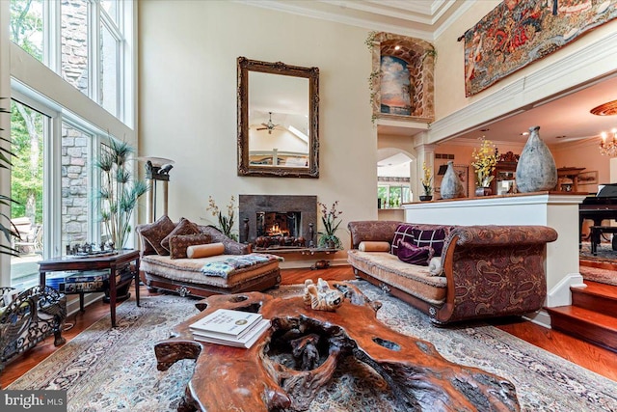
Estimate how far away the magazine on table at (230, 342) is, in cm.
124.6
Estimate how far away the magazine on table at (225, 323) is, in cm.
132.9
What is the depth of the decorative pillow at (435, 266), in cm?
222.1
